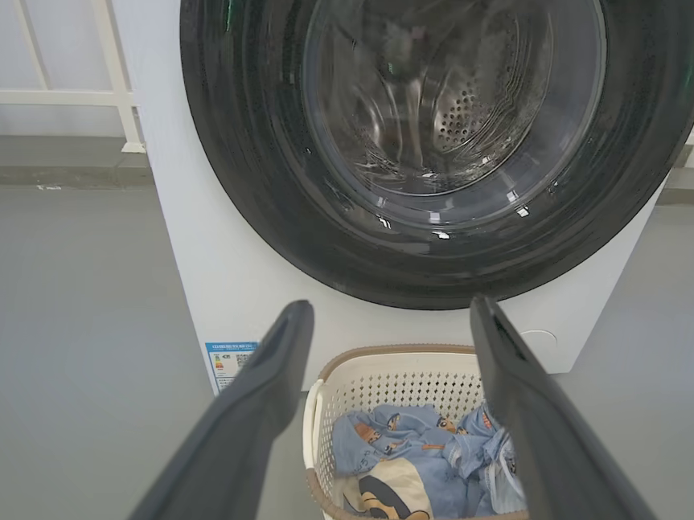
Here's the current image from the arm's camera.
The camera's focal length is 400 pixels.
What distance separates the white railing near 10,96 from the spot at pixel 523,159? Spell it out. -> One hundred forty centimetres
Find the distance between the spot at pixel 360,411 and the camera. Spell it out. -> Fifty-seven centimetres
Less than 70 centimetres between the lens and the white railing near 10,96? Write 1 for yes and 0 for no. -> 0
Is the camera closer to the spot at pixel 523,159 than to the spot at pixel 14,427? Write 1 for yes and 0 for no. -> 1
